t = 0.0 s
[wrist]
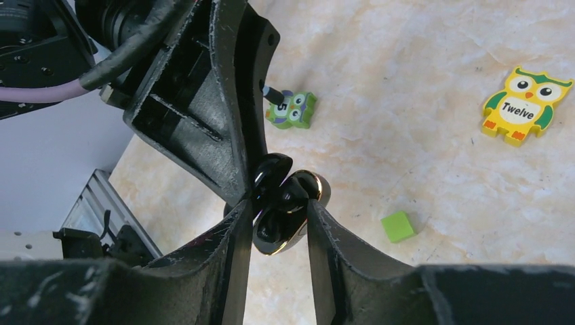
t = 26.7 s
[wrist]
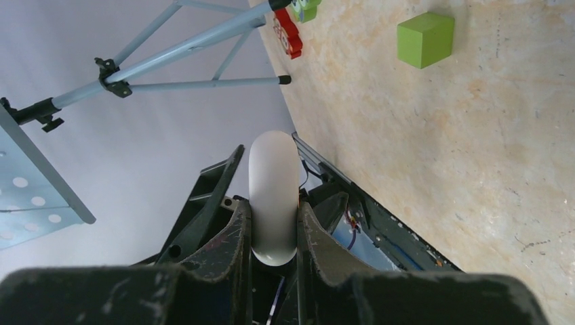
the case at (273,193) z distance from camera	132 mm
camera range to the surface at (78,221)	523 mm
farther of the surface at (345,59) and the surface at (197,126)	The surface at (197,126)
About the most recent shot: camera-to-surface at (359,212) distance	535 mm
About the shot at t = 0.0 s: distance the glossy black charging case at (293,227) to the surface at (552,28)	345 mm
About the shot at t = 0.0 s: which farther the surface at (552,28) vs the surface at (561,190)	The surface at (552,28)
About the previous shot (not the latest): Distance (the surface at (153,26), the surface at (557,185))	342 mm
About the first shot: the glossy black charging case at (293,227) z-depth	158 mm
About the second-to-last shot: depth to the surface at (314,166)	390 mm
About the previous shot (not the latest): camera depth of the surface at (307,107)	402 mm
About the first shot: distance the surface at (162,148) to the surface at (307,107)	268 mm
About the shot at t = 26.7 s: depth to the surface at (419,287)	32 mm
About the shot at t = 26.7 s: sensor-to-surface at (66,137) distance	694 mm
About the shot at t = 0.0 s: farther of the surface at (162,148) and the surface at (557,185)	The surface at (557,185)
